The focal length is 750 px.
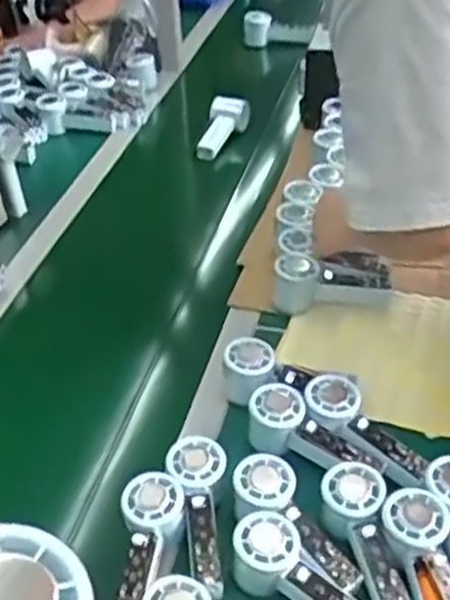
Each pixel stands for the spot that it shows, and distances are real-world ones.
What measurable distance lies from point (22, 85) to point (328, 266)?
2.515ft

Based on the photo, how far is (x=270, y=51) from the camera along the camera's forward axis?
1.603 meters

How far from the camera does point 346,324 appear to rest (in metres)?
0.934

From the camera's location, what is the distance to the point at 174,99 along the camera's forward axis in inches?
60.14

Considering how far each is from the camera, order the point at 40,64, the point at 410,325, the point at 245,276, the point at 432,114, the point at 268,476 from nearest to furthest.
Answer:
the point at 432,114
the point at 268,476
the point at 410,325
the point at 245,276
the point at 40,64

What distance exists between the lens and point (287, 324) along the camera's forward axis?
94.9 cm

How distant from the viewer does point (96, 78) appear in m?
1.397

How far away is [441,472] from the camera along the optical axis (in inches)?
27.65

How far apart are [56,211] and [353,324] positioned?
2.180 ft

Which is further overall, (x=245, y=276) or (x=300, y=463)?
(x=245, y=276)

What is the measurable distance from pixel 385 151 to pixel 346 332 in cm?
36.1

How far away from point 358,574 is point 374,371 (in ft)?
0.989

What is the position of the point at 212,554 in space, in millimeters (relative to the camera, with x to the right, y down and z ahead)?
(-11, 227, 658)

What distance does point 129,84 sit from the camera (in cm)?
145.4

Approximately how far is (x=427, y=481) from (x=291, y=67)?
1034mm

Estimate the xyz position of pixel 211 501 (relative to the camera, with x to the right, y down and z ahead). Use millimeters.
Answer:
(-12, 190, 701)

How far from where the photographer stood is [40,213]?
4.547 feet

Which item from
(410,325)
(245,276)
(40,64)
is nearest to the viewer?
(410,325)

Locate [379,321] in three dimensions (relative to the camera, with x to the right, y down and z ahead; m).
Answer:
(0.191, 0.027, 0.944)

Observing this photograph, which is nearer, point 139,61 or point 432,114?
point 432,114

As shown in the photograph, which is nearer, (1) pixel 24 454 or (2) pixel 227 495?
(2) pixel 227 495

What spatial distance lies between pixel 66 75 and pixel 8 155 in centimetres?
37.0

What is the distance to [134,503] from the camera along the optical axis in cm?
68.3
